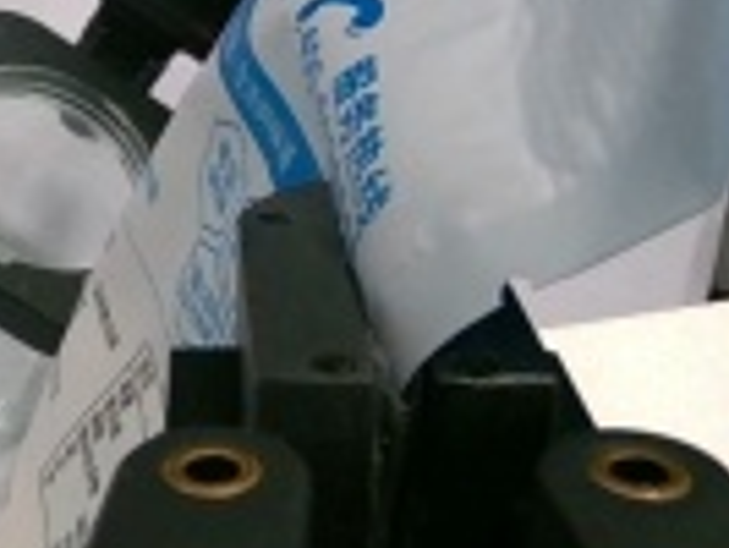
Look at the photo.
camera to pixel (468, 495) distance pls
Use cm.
Approximately 8.5cm.

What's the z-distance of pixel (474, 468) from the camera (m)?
Approximately 0.085m.

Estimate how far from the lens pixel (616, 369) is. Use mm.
Approximately 199mm.

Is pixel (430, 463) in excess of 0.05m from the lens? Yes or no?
Yes.

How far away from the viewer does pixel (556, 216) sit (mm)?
Approximately 92mm.

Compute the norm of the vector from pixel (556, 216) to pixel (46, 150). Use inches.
Approximately 11.8in.

